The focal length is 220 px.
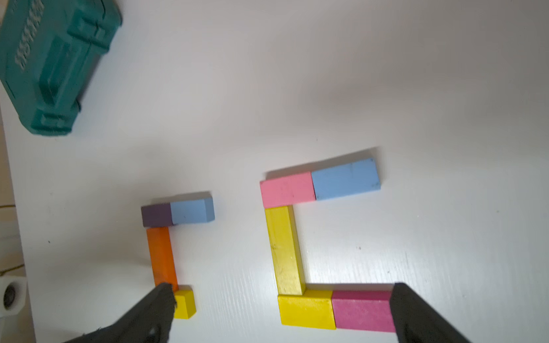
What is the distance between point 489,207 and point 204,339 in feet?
1.146

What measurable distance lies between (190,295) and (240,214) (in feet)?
0.440

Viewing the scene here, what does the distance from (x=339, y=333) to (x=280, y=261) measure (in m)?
0.092

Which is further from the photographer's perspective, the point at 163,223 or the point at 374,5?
the point at 163,223

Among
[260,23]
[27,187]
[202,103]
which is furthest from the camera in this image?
[27,187]

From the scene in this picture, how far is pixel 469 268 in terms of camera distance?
0.609ft

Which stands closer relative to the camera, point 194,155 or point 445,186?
point 445,186

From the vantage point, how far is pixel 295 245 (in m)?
0.237

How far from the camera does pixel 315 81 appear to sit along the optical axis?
0.233 m

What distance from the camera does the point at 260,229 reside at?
0.260 m

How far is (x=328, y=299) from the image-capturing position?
219 millimetres

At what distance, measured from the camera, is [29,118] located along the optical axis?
0.366m

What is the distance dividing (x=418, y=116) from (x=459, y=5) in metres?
0.089

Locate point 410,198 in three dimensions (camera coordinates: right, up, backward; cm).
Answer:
(12.5, -2.3, -20.2)

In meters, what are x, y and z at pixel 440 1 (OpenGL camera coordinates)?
(0.143, 0.136, -0.190)

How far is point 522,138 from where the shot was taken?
0.171 meters

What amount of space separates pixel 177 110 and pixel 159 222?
0.475ft

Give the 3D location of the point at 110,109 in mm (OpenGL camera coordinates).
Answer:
(-263, 93, -361)

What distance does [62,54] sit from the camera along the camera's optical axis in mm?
351

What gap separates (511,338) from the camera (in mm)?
176

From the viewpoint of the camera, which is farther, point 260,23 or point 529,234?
point 260,23

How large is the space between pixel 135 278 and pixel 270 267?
0.238 meters

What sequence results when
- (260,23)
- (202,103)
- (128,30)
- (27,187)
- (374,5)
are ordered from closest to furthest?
(374,5) → (260,23) → (202,103) → (128,30) → (27,187)
